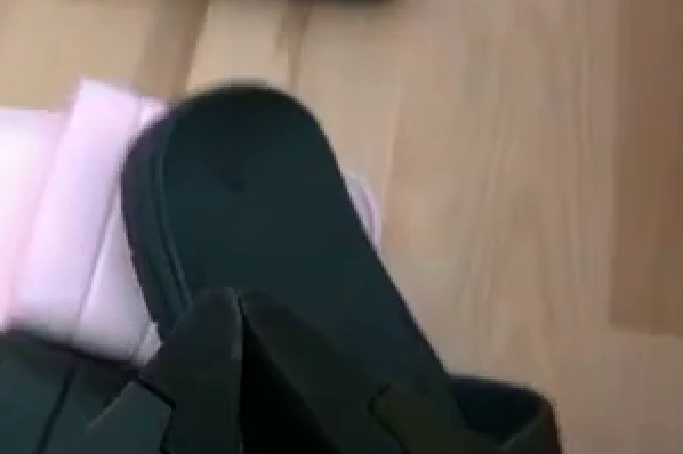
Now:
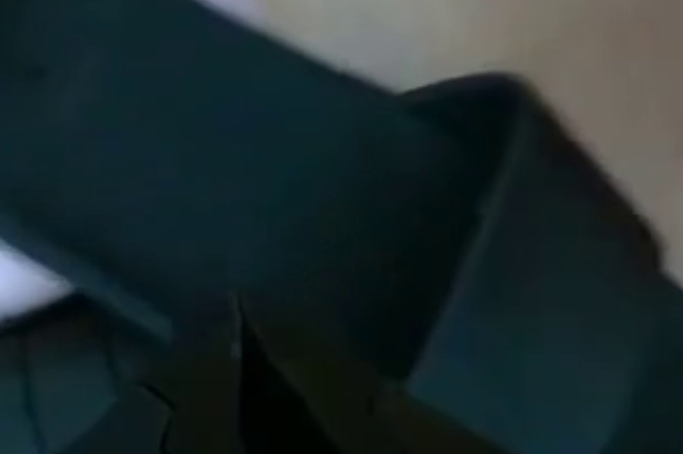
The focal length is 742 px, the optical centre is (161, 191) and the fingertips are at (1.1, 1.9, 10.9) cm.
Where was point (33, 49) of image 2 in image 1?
[243, 170]
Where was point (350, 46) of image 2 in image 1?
[427, 321]
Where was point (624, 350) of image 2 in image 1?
out of view
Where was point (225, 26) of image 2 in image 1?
[365, 241]
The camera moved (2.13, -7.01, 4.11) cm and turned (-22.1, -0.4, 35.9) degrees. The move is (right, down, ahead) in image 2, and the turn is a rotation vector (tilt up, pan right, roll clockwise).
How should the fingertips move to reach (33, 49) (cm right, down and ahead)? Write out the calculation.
Same point in image 1: (243, 170)
Lens distortion: small
With the camera's turn undone = (243, 170) rotated by (22.1, 0.4, -35.9) degrees = (132, -168)
Shift in y = -168 - 49 = -217 px
Pixels from centre = -168 - 191 = -359 px
Depth = (focal length * move down - pixels from centre * move ahead) / shift = (742 * (-7.01) - (-359) * 4.11) / (-217) = (-5201.42 - (-1475.49)) / (-217) = -3725.93 / (-217) = 17.2 cm
Right of the camera = (x - centre x) * depth / focal length = (33 - 161) * 17.2 / 742 = -3.0 cm
Down from the camera = (y - centre y) * depth / focal length = (49 - 191) * 17.2 / 742 = -3.3 cm
Offset = (right, down, depth) - fingertips = (-3.0, -3.3, 17.2) - (1.1, 1.9, 10.9) = (-4.1, -5.2, 6.3) cm
If I closed now, would that point be between the fingertips? no
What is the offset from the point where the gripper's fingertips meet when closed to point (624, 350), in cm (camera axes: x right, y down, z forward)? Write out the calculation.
Same point in image 1: out of view, so can't triangulate
Depth ≈ 16.8 cm
Right of the camera = (x - centre x) * depth / focal length = (624 - 161) * 16.8 / 742 = 10.5 cm
Down from the camera = (y - centre y) * depth / focal length = (350 - 191) * 16.8 / 742 = 3.6 cm
Offset = (right, down, depth) - fingertips = (10.5, 3.6, 16.8) - (1.1, 1.9, 10.9) = (9.4, 1.7, 5.9) cm
If I closed now, would that point be between the fingertips? no
